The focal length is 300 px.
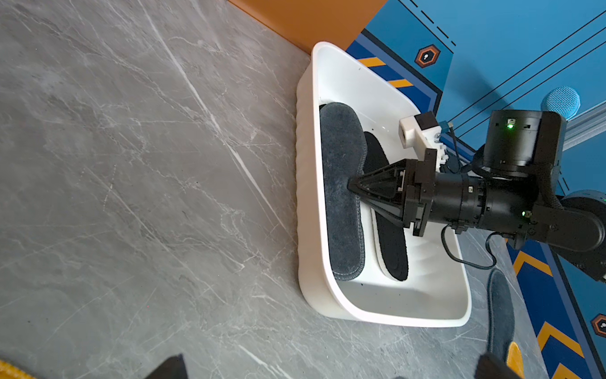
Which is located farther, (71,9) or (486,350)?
(486,350)

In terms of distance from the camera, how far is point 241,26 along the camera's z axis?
449 mm

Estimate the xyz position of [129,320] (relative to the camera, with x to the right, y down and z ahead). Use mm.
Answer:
(-126, 90, 231)

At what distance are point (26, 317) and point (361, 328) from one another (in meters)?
0.29

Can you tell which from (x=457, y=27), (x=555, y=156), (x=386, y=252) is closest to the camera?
(x=555, y=156)

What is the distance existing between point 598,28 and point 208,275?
730mm

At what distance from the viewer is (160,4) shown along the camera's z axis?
1.248ft

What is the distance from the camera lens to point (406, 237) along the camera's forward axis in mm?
450

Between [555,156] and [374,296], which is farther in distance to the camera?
[374,296]

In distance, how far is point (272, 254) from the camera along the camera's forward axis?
31.8 cm

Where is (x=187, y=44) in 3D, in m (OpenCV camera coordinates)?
(-0.133, -0.159, 0.377)

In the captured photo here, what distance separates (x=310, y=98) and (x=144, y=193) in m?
0.20

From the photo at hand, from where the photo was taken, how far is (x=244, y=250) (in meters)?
0.30

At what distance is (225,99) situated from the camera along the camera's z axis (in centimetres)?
37.4

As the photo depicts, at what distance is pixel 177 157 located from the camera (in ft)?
1.01

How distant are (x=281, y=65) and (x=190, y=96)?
16.9 cm

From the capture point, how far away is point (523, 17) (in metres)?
0.48

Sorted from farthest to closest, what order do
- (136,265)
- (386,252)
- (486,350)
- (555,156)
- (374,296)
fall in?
(486,350) → (386,252) → (374,296) → (555,156) → (136,265)

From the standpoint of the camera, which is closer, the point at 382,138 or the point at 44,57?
the point at 44,57

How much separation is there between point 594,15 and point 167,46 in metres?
0.67

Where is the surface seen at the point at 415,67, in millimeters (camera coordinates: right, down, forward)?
(220, -221, 571)

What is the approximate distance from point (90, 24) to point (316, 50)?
0.776ft

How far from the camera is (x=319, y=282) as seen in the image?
27.1 centimetres
